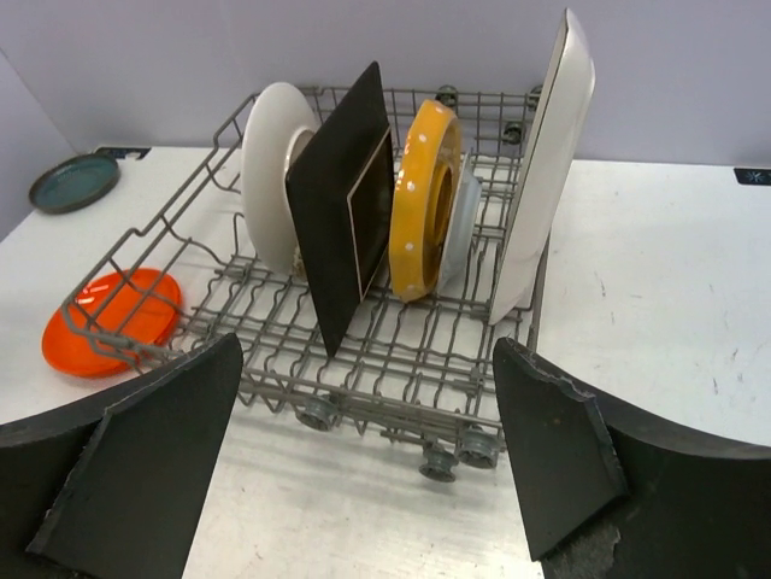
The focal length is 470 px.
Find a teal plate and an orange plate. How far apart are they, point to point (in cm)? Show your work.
Teal plate: pixel (78, 181), depth ≈ 75.6 cm
Orange plate: pixel (68, 352), depth ≈ 51.0 cm
Difference across the image ≈ 28.9 cm
Depth difference = 75.6 - 51.0 = 24.6 cm
Total distance = √(difference across the image² + depth difference²) = √(28.9² + 24.6²) = 38.0 cm
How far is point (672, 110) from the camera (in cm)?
56.4
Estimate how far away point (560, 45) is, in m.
0.311
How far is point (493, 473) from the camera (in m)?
0.388
